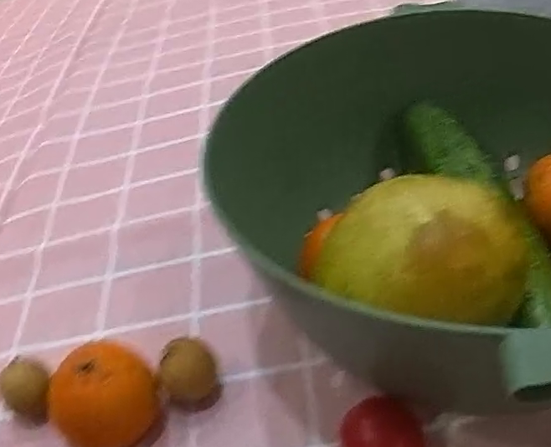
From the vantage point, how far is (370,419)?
194mm

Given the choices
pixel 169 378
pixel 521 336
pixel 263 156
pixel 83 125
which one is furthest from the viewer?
pixel 83 125

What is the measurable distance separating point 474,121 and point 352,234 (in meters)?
0.15

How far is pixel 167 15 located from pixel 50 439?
1.557 ft

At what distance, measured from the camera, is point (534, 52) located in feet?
0.90

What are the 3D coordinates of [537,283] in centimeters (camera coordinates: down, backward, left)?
(1.8, -20.7, -9.2)

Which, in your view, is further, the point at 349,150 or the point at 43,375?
the point at 349,150

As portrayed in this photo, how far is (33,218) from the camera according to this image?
37.4cm

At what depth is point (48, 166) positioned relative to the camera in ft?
1.37

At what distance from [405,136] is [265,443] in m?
0.15

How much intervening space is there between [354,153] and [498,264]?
141 mm

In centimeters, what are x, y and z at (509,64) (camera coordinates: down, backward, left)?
(-8.1, -28.2, -11.0)

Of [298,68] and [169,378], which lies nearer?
[169,378]

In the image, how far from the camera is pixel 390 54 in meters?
0.29

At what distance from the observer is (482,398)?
0.17 meters

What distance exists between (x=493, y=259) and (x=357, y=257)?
0.04 meters

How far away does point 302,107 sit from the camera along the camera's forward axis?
0.28 m

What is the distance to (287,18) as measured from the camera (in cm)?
53.0

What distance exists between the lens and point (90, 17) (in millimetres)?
665

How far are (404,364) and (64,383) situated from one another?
5.07 inches

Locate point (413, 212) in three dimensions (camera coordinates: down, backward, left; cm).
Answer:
(-0.4, -17.8, -3.9)

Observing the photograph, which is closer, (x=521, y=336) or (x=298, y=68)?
(x=521, y=336)

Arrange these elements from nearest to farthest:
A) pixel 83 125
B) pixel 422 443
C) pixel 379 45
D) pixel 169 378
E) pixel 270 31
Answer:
pixel 422 443 → pixel 169 378 → pixel 379 45 → pixel 83 125 → pixel 270 31
